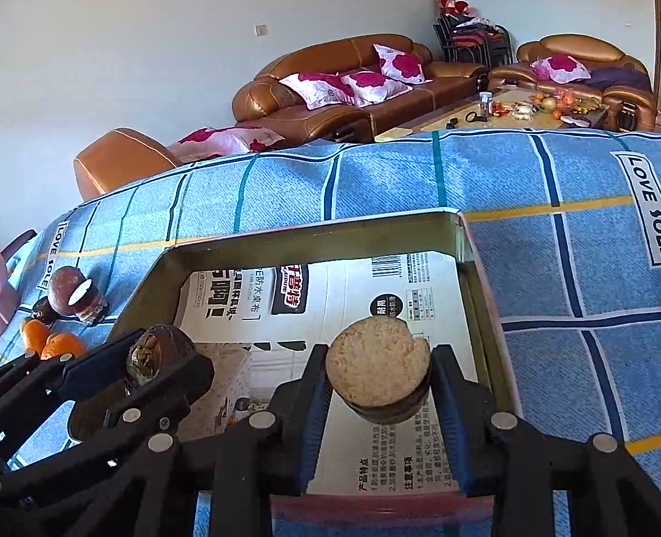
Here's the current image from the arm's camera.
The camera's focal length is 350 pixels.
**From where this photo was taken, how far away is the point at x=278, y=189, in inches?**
10.3 in.

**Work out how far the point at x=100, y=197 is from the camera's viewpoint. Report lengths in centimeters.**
37.0 cm.

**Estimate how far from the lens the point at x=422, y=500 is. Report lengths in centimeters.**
7.8 cm.

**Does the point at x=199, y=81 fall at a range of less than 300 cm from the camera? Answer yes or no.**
Yes.

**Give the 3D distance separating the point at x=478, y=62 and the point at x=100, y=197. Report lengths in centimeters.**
367.0 cm.

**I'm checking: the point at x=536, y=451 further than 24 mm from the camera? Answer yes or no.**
Yes.

